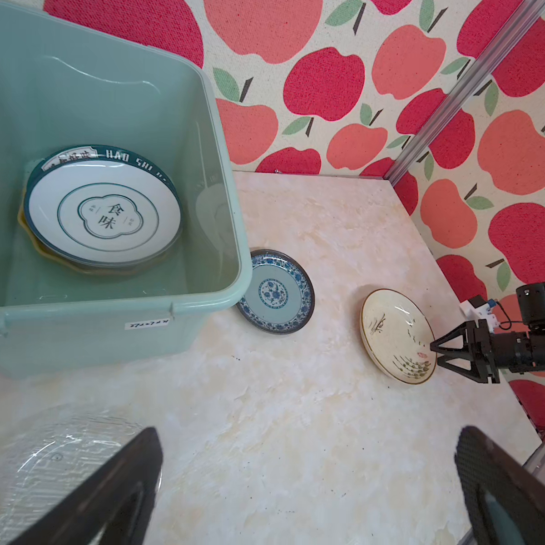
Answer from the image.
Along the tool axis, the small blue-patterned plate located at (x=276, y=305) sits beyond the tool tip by 14.8 in.
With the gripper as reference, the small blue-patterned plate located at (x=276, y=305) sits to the left.
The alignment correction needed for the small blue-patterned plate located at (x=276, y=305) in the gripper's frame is 2.1 in left and 7.9 in down.
